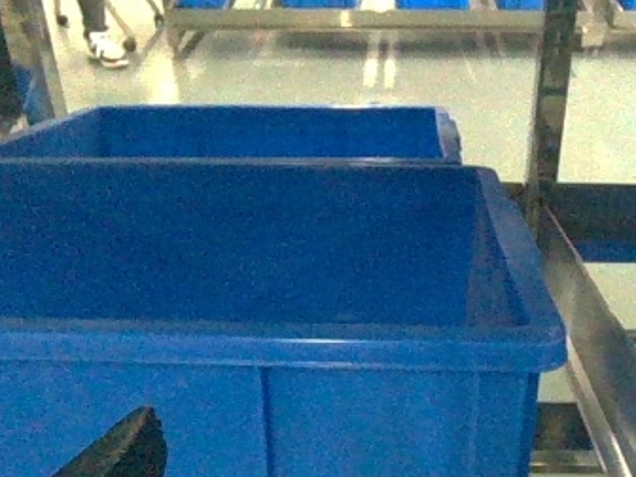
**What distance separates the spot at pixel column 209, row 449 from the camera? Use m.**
0.375 m

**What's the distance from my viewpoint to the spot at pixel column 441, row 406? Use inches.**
13.7 in

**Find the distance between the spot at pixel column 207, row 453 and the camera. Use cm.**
37.7 cm

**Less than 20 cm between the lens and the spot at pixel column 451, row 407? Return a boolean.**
false

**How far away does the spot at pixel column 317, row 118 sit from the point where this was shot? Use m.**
0.958 m

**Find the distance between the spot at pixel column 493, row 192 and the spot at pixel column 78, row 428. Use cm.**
33.1 cm

